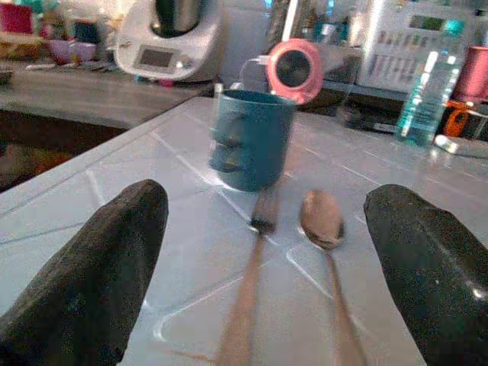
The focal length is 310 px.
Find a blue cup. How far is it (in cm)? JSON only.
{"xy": [253, 126], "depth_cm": 26.8}
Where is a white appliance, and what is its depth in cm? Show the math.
Location: (188, 56)
Endpoints: (117, 40), (222, 40)
Size in pixels = 222 - 117 = 105 px
Real size: about 29.3 cm
Depth = focal length * real size / size in pixels = 310 * 29.3 / 105 = 86.5 cm
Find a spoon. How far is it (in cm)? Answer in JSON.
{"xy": [321, 216], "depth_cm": 23.8}
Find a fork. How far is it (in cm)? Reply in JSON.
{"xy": [234, 352], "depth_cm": 13.5}
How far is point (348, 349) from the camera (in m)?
0.143
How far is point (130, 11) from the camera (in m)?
0.884
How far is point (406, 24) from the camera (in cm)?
65.9
